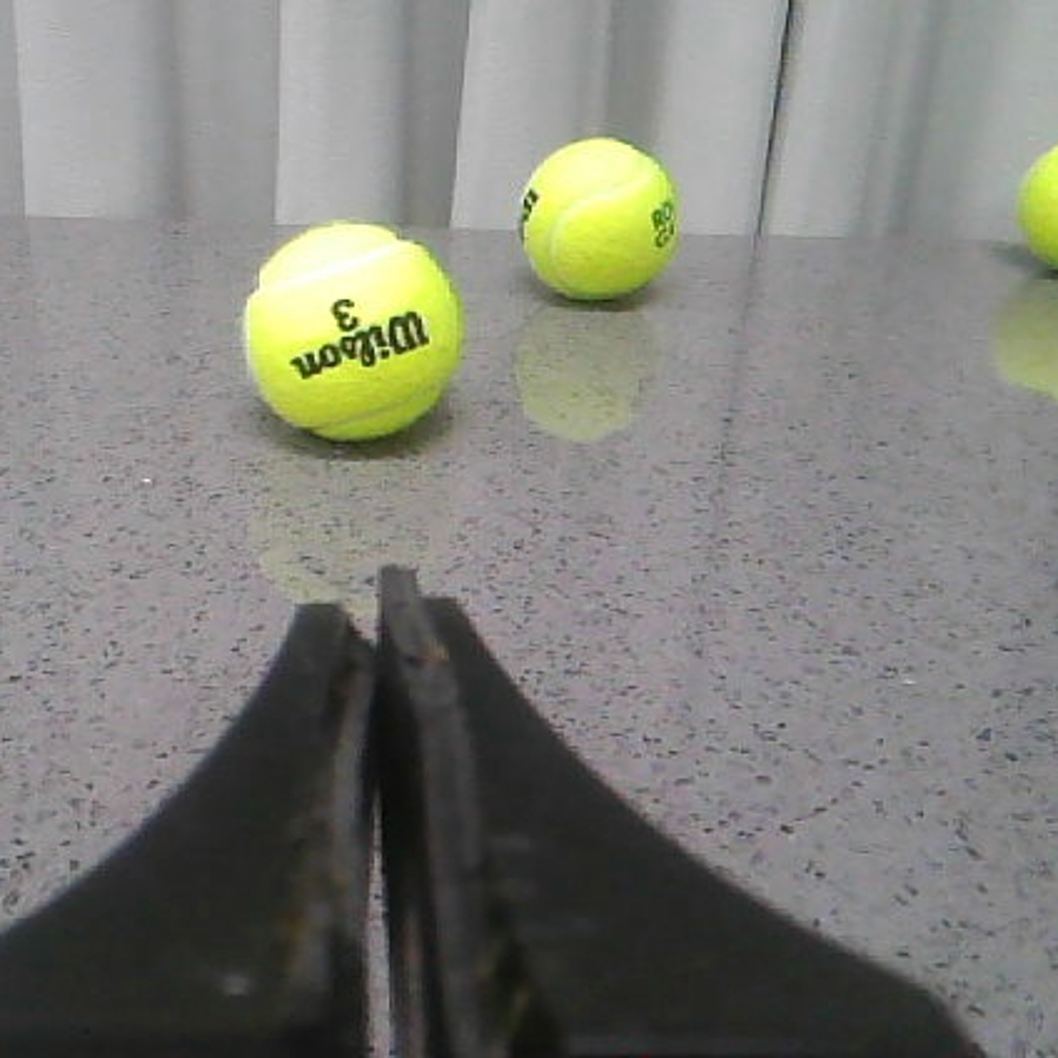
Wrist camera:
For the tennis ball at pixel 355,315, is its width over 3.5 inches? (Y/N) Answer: N
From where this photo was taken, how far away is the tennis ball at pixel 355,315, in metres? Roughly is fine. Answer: 0.37 metres
